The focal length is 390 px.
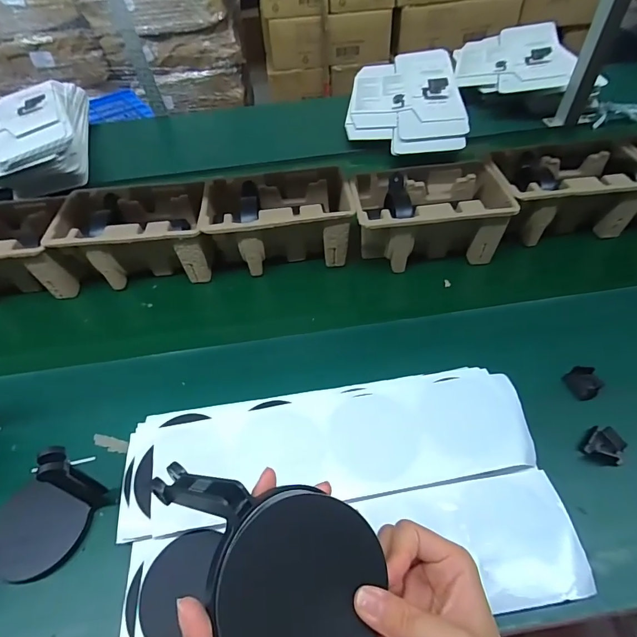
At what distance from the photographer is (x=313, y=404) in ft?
1.485

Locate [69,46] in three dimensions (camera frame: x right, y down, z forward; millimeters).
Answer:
(-999, -1093, 1568)

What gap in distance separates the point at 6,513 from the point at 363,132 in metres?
0.917

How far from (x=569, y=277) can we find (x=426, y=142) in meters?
0.408

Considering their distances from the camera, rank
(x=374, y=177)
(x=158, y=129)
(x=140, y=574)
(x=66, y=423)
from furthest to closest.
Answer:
(x=158, y=129) → (x=374, y=177) → (x=66, y=423) → (x=140, y=574)

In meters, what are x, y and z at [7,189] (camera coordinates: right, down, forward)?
(-0.656, -0.272, 0.823)

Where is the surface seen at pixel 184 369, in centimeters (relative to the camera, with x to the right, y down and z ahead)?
(-17.5, 6.7, 50.9)

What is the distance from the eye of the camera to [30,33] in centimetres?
152.3

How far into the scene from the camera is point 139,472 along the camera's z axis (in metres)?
0.401

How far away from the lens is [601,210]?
627 mm

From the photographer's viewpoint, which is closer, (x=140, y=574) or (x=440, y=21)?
(x=140, y=574)

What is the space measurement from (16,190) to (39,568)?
2.553 feet

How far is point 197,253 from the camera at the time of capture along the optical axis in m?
0.591

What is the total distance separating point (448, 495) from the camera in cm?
40.0

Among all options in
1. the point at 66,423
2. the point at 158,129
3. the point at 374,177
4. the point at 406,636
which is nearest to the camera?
the point at 406,636

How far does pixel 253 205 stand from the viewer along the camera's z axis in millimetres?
599

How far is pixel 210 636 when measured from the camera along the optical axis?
19.0 cm

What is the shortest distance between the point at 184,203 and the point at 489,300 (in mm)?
529

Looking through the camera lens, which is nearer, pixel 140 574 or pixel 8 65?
pixel 140 574

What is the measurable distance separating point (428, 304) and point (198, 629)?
0.558 metres

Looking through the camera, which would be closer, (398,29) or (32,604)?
(32,604)

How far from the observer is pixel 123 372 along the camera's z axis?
1.603 feet

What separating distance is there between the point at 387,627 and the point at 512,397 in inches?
11.66
